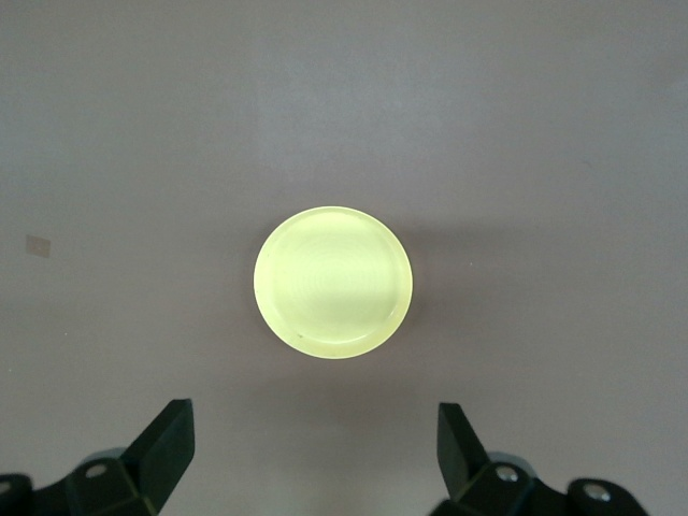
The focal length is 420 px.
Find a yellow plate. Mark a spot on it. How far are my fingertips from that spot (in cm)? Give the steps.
Where the fingertips would meet: pixel (319, 411), depth ≈ 16.4 cm
Yellow plate: pixel (333, 280), depth ≈ 50.2 cm
Ahead = object depth - fingertip depth = 50.2 - 16.4 = 33.8 cm
Right of the fingertips ≈ -0.5 cm
Down from the fingertips ≈ -3.5 cm
Distance = sqrt(ahead^2 + right^2 + down^2) = sqrt(33.8^2 + (-0.5)^2 + (-3.5)^2) = 34.0 cm
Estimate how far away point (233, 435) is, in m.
0.556
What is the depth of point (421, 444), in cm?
54.7
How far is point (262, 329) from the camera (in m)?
0.521
